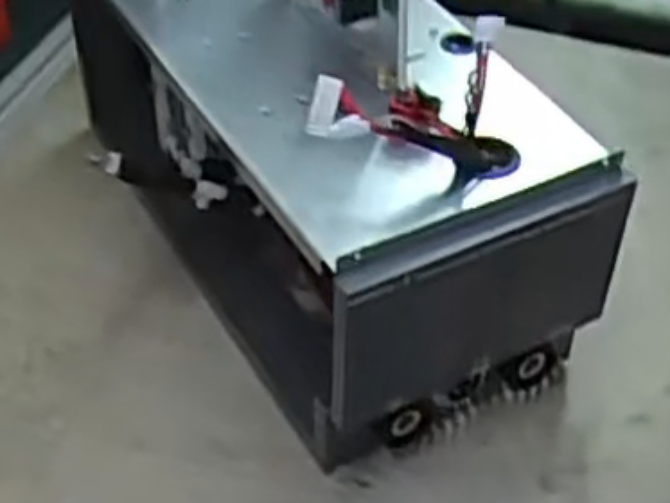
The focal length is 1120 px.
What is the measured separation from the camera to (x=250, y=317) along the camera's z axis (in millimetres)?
823

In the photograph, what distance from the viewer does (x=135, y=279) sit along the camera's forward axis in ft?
2.826

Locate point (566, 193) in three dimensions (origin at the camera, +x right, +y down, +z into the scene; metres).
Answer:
(0.134, -0.034, 0.642)

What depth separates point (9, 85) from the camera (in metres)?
1.084

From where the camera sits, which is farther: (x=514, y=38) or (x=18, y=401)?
(x=514, y=38)

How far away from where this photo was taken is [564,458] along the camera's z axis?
739 mm

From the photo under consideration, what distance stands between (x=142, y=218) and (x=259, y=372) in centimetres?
19.2

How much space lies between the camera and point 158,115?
0.921 metres

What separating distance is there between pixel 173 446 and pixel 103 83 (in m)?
0.343

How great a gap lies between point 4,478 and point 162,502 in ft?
0.329

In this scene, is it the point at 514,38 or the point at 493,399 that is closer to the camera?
the point at 493,399

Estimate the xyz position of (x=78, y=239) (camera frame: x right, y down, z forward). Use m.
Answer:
(-0.202, -0.009, 0.902)

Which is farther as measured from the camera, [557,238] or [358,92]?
[358,92]

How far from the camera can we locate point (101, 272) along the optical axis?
0.863 m

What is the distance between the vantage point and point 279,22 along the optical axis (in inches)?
31.34

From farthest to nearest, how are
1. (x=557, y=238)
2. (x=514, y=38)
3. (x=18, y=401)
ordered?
(x=514, y=38) → (x=18, y=401) → (x=557, y=238)

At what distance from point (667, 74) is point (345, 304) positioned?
617 mm

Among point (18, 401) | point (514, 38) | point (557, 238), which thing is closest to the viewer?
point (557, 238)

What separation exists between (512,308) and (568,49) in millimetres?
482

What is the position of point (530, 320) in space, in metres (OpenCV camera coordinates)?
(0.123, 0.043, 0.696)

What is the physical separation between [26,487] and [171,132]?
32.0 cm

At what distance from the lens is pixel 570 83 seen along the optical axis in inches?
42.67

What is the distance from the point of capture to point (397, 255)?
60.2 cm
